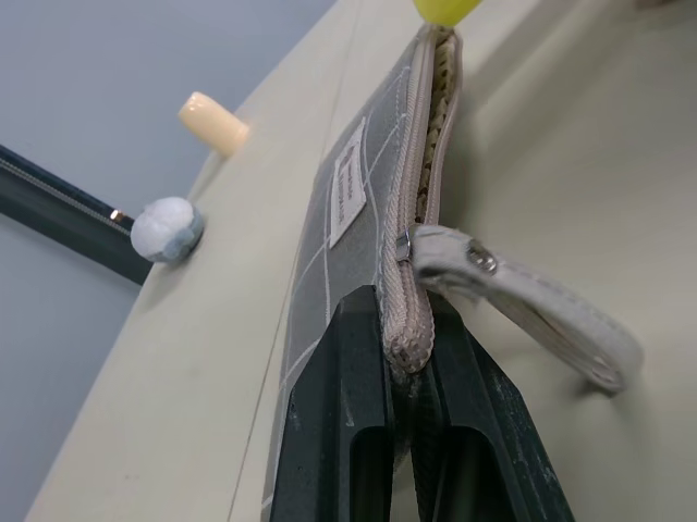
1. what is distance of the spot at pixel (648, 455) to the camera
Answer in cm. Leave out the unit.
8
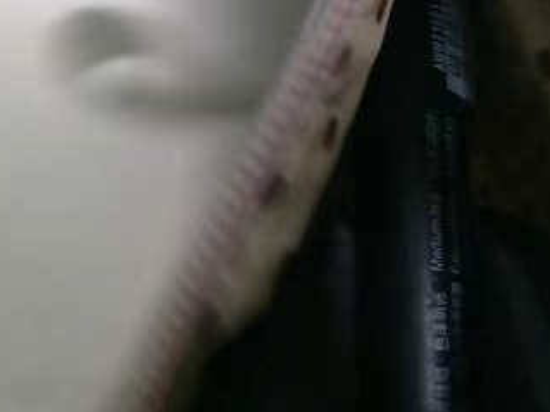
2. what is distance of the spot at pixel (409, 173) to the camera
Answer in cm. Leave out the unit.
8
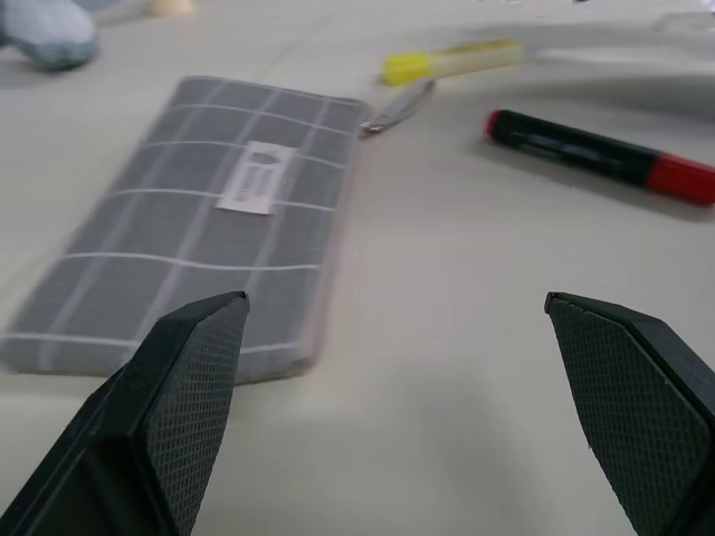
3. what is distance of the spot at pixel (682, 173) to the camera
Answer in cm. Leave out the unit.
20
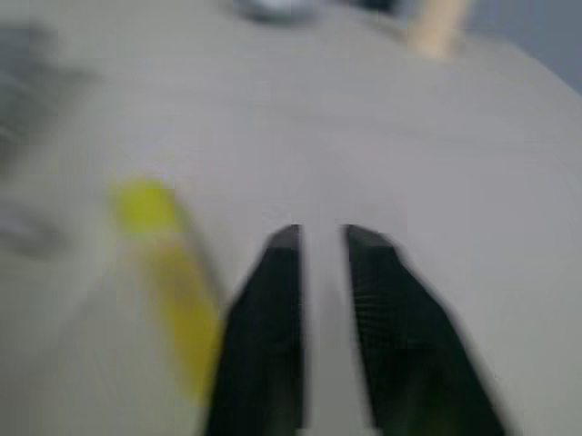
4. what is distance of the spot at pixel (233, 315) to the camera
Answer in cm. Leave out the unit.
7
